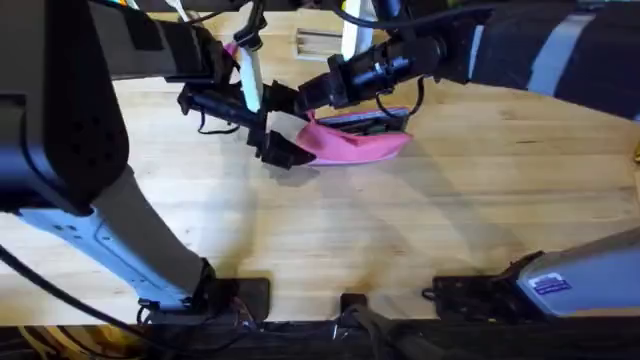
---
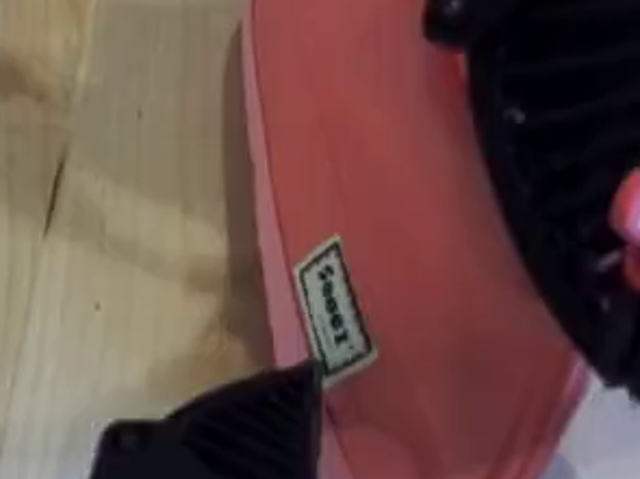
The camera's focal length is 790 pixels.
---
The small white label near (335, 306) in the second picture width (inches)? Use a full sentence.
The small white label near (335, 306) in the second picture measures 0.6 inches across.

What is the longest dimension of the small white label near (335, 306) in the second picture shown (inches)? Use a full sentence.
The overall length of the small white label near (335, 306) in the second picture shown works out to 1.4 inches.

